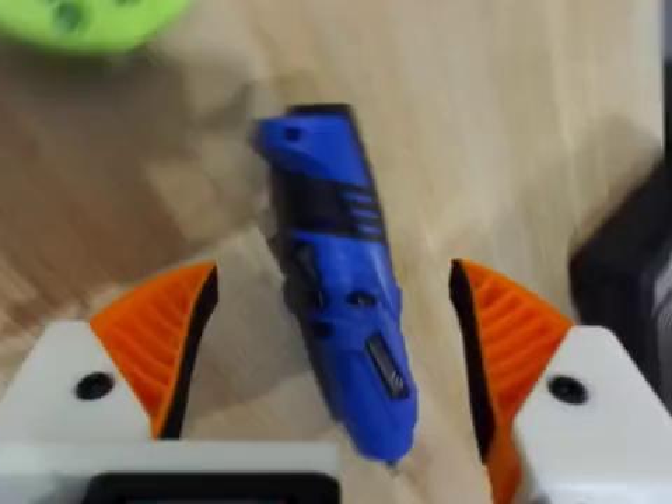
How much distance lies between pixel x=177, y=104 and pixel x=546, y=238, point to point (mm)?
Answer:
292 mm
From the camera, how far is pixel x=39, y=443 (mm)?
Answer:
98 mm
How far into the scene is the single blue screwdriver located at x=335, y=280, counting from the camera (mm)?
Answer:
223 mm
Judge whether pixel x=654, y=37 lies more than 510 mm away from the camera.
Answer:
no
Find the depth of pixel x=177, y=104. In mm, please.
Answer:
197 mm
